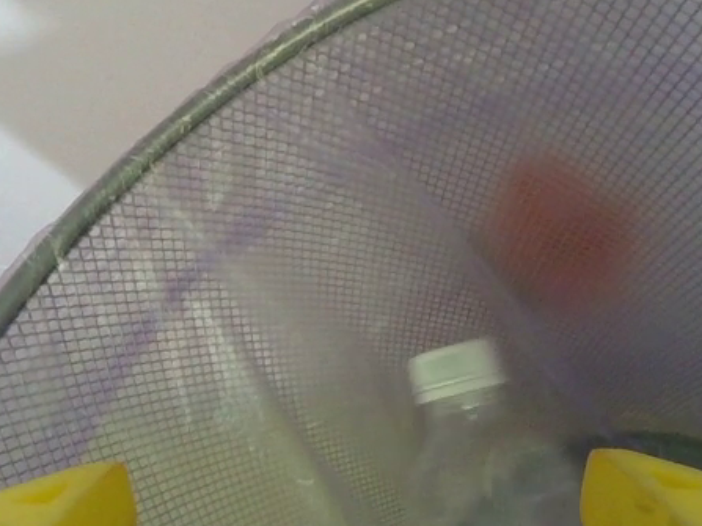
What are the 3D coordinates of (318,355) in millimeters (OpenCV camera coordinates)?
(-12, 34, 225)

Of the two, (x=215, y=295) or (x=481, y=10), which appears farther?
(x=215, y=295)

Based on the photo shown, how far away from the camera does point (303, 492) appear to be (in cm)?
22.9

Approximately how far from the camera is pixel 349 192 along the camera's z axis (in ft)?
0.66

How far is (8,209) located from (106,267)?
217 mm

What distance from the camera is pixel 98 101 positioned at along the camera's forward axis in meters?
0.27

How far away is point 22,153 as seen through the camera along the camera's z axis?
12.05 inches

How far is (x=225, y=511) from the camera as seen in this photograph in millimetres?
206

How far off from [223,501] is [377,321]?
0.08m

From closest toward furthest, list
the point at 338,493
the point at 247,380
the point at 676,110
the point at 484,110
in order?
1. the point at 676,110
2. the point at 484,110
3. the point at 247,380
4. the point at 338,493

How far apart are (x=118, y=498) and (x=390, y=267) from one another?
0.14m

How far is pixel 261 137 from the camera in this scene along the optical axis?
0.18 m

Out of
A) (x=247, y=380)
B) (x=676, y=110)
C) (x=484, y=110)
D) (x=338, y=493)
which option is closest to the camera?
(x=676, y=110)

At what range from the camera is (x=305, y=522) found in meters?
0.23

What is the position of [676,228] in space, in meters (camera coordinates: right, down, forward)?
(0.097, -0.010, 0.181)

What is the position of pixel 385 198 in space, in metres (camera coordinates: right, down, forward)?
(0.012, -0.022, 0.205)

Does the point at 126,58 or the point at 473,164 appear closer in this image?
the point at 473,164

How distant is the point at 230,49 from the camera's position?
0.24 meters

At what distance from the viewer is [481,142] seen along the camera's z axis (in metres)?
0.19

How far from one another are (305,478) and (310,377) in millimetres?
38

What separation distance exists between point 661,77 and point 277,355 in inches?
5.71

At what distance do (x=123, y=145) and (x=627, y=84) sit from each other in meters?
0.22
